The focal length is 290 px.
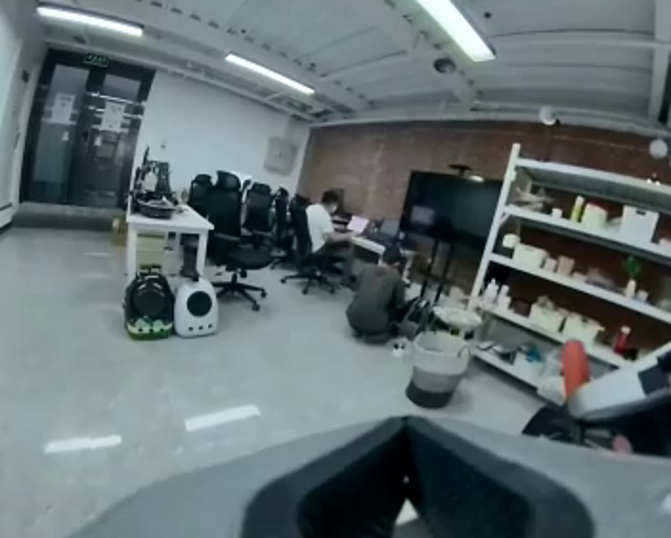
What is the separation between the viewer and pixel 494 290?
88.30 inches

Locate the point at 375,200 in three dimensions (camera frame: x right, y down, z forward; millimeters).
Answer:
(572, -1020, 4154)

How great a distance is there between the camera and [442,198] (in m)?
2.796

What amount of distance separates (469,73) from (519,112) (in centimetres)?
70.8

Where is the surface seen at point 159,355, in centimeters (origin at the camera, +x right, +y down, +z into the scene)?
(-116.7, 54.8, 177.8)

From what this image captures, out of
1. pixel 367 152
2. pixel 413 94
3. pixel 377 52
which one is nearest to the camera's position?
pixel 377 52

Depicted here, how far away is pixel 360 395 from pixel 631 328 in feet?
7.508

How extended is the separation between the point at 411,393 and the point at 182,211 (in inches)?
96.13

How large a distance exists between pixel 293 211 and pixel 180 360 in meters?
2.100

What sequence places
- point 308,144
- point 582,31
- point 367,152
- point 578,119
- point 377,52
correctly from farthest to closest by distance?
point 308,144
point 367,152
point 377,52
point 578,119
point 582,31

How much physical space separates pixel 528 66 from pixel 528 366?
2.819 meters

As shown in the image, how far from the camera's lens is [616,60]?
4.390 feet

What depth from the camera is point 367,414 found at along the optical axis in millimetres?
1606

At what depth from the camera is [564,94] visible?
2.174m

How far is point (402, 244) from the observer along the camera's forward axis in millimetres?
3586

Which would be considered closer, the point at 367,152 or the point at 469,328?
the point at 469,328

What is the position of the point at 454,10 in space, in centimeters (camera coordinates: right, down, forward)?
(66.1, -165.7, 136.0)

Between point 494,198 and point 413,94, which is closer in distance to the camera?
point 494,198

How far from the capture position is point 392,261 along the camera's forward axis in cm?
262.2

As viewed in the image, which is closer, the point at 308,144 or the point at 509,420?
the point at 509,420

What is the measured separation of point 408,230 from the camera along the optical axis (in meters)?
3.191

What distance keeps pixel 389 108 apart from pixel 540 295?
3494mm

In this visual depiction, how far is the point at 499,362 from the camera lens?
2.123 m
